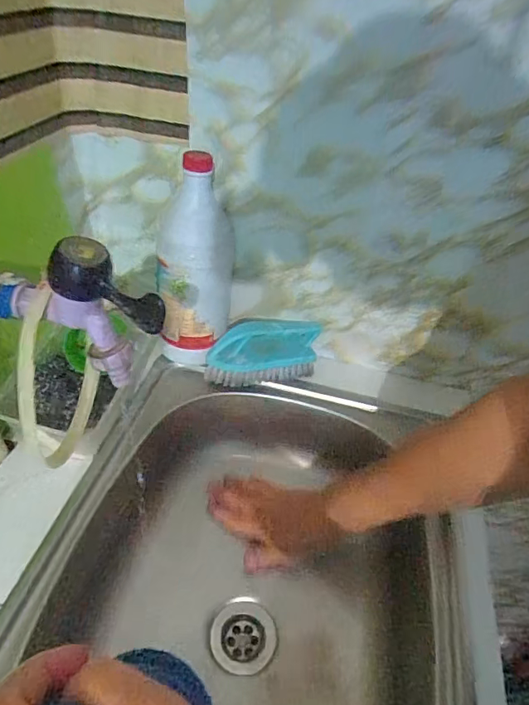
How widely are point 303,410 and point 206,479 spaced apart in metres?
0.15

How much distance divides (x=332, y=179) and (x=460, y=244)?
0.15 meters

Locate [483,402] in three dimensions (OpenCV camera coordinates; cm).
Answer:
(18.7, 4.3, 40.2)

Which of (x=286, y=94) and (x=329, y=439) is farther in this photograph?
(x=329, y=439)

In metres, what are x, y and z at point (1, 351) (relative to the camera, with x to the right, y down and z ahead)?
(-0.245, -0.001, 0.439)

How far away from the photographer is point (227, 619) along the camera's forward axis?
1.705ft

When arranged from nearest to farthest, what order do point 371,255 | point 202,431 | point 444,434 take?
point 444,434 → point 371,255 → point 202,431

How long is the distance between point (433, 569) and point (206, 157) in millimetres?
450

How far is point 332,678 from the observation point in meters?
0.47

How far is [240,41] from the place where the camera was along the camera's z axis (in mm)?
426

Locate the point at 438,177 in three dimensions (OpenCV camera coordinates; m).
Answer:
(0.173, -0.174, 0.470)

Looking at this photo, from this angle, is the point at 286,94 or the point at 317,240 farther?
the point at 317,240

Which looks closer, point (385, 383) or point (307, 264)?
point (307, 264)

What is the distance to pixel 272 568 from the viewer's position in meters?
0.54

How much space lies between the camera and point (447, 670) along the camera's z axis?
38.6cm

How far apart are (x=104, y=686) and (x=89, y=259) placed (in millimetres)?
219

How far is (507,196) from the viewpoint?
1.526 ft

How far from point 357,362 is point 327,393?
76mm

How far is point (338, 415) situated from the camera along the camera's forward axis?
574mm

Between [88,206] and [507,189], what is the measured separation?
0.47 m

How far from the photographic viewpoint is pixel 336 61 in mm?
430

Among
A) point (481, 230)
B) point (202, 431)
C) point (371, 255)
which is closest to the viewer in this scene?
point (481, 230)

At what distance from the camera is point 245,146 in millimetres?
500
